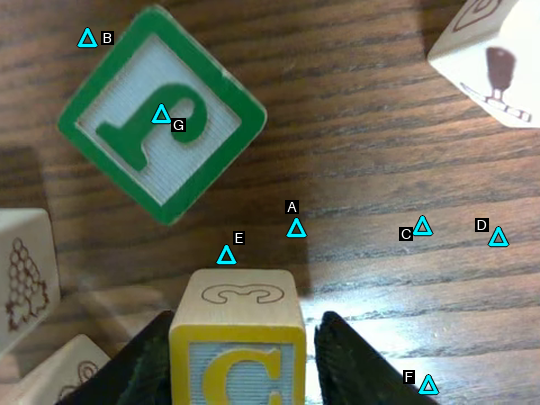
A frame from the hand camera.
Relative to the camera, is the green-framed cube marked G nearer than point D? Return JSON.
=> {"answer": true}
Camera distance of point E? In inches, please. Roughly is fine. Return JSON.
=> {"answer_in": 4}
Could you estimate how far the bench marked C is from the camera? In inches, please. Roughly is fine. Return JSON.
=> {"answer_in": 4}
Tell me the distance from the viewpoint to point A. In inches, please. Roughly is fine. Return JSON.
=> {"answer_in": 4}
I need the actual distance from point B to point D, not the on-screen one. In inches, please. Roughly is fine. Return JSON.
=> {"answer_in": 5}
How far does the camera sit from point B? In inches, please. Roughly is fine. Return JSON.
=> {"answer_in": 4}
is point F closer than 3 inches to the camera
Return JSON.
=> {"answer": false}
